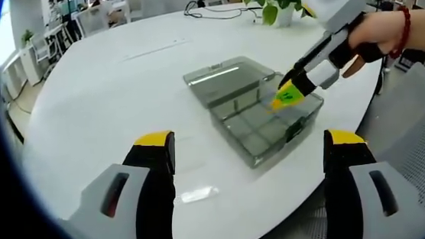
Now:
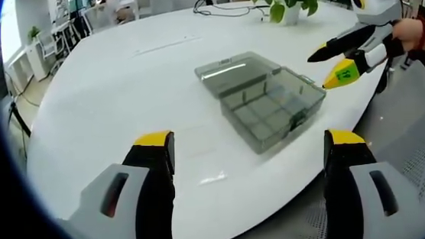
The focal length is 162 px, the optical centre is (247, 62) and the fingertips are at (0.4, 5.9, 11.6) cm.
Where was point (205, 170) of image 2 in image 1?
[195, 186]
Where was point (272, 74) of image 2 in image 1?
[265, 80]
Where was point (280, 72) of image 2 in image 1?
[274, 78]
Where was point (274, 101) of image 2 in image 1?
[267, 109]
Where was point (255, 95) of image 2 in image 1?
[248, 103]
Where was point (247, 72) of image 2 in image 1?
[238, 79]
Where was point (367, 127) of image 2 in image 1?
[368, 133]
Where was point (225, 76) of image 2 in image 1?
[215, 83]
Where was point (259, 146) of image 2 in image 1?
[252, 160]
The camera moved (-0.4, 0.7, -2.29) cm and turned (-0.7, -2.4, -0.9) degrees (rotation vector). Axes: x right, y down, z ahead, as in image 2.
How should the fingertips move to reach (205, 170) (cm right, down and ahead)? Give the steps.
Match in image 1: (195, 186)
Lens distortion: too large to triangulate
Depth ≈ 18.4 cm
Right of the camera ≈ -6.1 cm
Down from the camera ≈ 15.3 cm
From the fingertips = (right, down, depth) − fingertips = (-6.1, 15.3, 18.4) − (0.4, 5.9, 11.6) = (-6.5, 9.4, 6.8) cm
Would the fingertips close on that exact spot? no
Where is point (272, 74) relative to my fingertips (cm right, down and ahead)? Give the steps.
Match in image 1: (265, 80)
Lens distortion: small
Corrected for the turn = (265, 80) rotated by (0.7, 2.4, 0.9) degrees = (272, 78)
Parallax in y = 78 − 74 = 4 px, too small to triangulate
Depth ≈ 33.1 cm
Right of the camera = (x − centre x) × depth / focal length = (272 − 247) × 33.1 / 162 = 5.1 cm
Down from the camera = (y − centre y) × depth / focal length = (74 − 62) × 33.1 / 162 = 2.5 cm
From the fingertips = (right, down, depth) − fingertips = (5.1, 2.5, 33.1) − (0.4, 5.9, 11.6) = (4.7, -3.4, 21.5) cm
Would the fingertips close on that exact spot? no
